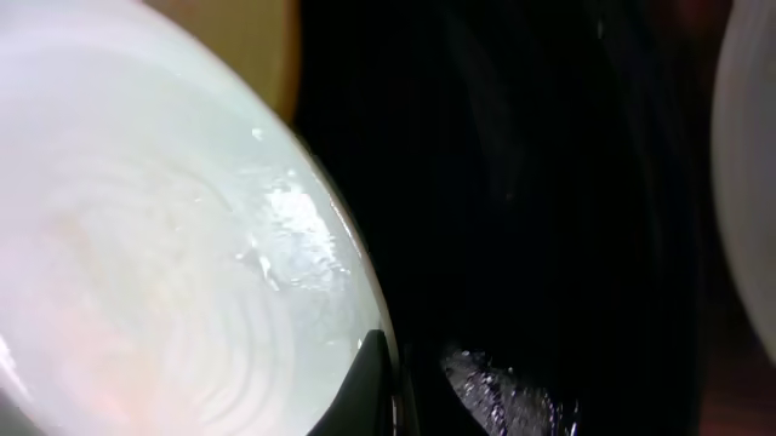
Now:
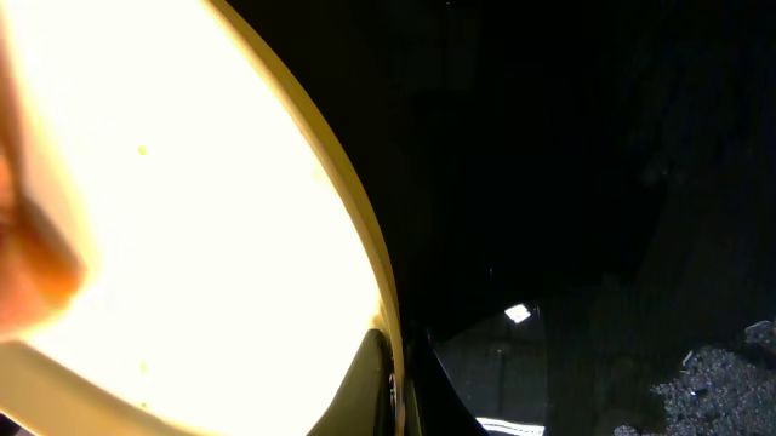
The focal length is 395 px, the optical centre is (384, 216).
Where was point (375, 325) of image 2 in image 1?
moved
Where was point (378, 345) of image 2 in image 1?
on the gripper
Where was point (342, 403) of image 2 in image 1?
on the gripper
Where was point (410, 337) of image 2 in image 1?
on the gripper
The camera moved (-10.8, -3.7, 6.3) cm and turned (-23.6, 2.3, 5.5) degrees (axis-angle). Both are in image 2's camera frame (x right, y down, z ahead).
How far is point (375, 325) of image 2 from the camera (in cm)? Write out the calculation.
Match in image 1: it moved, so can't triangulate
Depth ≈ 9.2 cm
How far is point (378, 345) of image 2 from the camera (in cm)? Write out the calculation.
Match in image 1: it moves with the camera, so can't triangulate
Depth ≈ 8.2 cm
